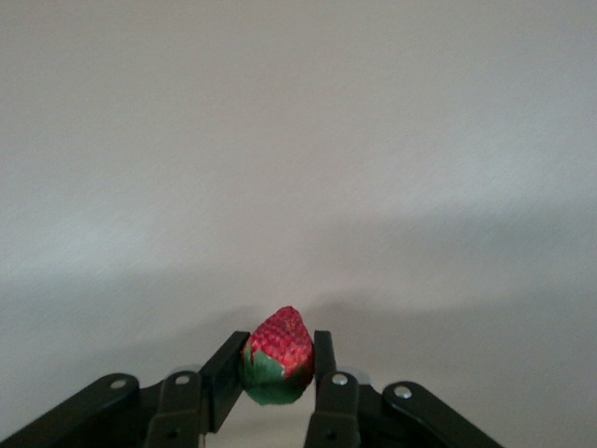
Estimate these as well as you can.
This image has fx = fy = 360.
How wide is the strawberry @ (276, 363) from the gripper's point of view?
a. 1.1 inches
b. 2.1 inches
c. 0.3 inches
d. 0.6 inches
a
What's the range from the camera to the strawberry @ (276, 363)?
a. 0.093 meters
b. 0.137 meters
b
